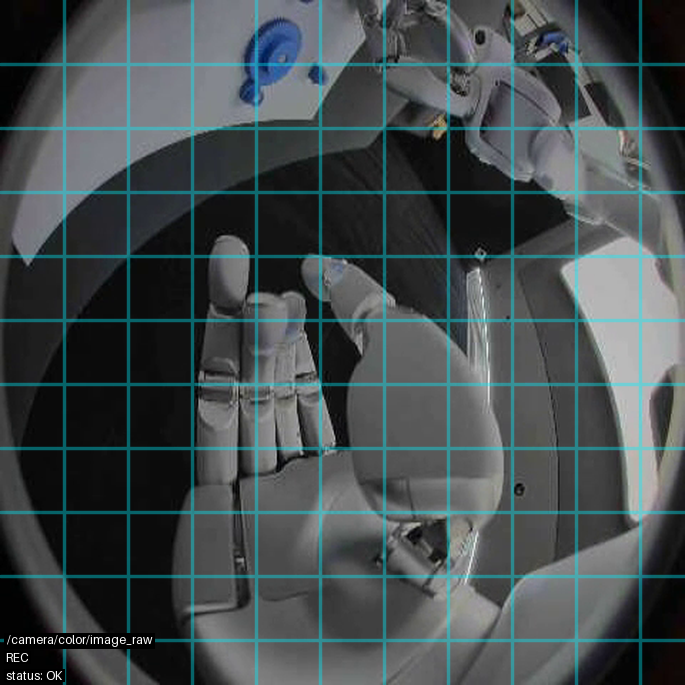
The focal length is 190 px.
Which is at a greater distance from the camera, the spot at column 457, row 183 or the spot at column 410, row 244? spot at column 457, row 183
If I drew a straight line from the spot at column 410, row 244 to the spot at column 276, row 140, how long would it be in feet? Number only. 4.3
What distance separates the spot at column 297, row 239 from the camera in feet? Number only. 2.5
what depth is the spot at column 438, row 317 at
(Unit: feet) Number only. 4.5
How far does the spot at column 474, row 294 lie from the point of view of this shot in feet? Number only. 6.6
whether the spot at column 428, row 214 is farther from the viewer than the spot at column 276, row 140 yes
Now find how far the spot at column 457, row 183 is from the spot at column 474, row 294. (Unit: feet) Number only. 3.6
